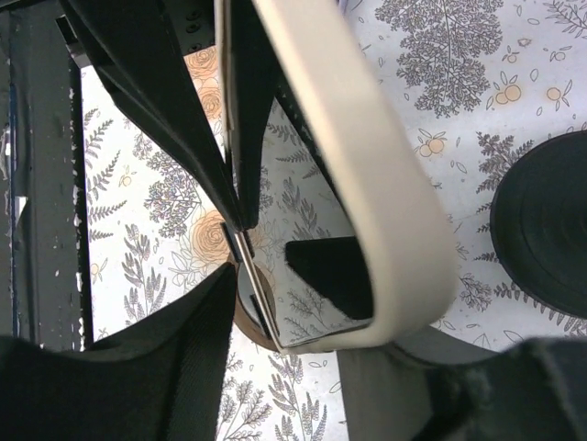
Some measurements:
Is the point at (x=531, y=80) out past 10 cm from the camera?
yes
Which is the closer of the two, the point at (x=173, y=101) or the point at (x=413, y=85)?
the point at (x=173, y=101)
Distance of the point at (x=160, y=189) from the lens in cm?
30.4 cm
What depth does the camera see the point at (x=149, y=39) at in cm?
10.8 cm
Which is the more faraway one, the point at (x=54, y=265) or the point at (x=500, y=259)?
the point at (x=54, y=265)
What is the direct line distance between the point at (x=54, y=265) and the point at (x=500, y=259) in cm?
32.4 cm
